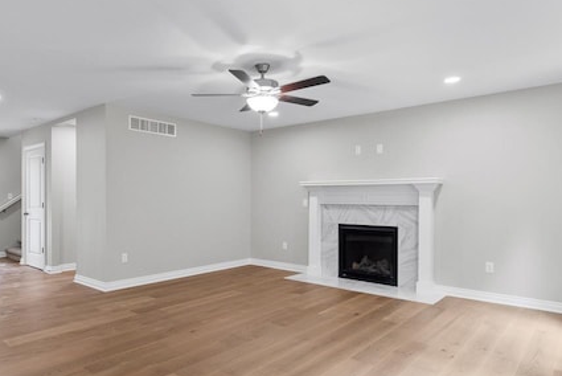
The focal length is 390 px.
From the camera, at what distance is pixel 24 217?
6561mm

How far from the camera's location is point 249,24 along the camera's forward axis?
2881 mm

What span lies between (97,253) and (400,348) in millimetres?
3923

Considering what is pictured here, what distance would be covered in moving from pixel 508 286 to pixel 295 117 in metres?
3.52

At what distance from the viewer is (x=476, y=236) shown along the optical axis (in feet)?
16.6

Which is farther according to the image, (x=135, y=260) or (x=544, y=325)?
(x=135, y=260)

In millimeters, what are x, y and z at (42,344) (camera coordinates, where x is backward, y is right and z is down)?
(-2955, -1975, 1302)

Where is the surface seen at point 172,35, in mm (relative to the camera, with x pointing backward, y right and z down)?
(-2979, -856, -1191)

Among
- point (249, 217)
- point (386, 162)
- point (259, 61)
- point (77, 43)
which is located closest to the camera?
point (77, 43)

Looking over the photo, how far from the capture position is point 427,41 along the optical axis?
3.37 meters

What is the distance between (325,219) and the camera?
630 centimetres

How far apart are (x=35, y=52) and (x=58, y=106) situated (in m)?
2.13

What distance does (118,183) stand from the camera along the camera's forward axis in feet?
16.6

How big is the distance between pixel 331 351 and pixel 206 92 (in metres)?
3.16

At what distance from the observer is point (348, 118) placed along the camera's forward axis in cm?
616

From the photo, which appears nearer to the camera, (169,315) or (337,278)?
(169,315)

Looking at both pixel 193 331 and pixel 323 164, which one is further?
pixel 323 164

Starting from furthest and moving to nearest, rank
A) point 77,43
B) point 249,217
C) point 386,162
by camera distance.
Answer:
point 249,217 > point 386,162 > point 77,43

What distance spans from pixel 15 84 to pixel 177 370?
11.8 ft

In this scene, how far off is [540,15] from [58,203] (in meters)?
6.47

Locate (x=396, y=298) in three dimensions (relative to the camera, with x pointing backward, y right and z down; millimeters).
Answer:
(-4903, 1367, 1349)

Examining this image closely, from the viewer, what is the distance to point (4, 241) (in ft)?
24.7

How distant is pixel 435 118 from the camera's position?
5406 mm
